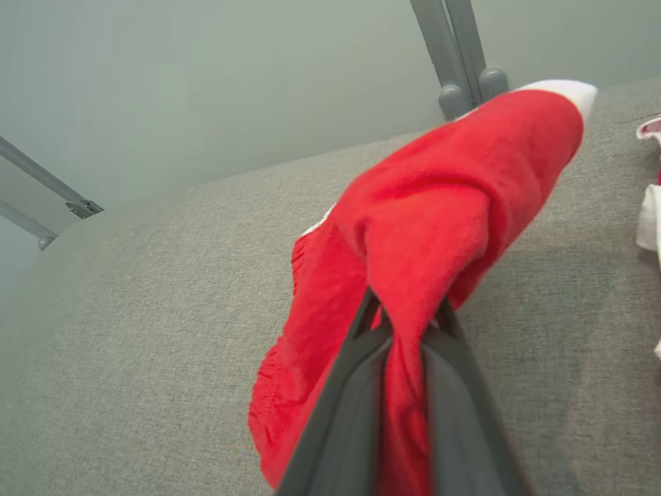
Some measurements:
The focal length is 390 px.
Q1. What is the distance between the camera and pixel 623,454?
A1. Around 0.132 metres

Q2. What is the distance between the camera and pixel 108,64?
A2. Around 0.657 metres

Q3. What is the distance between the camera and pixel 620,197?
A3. Around 0.190 metres

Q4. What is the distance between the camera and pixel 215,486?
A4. Around 0.220 metres

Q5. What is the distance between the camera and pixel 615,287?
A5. Around 0.165 metres

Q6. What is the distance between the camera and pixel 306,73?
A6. Around 0.580 metres

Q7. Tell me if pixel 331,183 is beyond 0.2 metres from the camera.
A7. Yes

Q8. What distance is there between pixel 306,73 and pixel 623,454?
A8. Around 0.577 metres

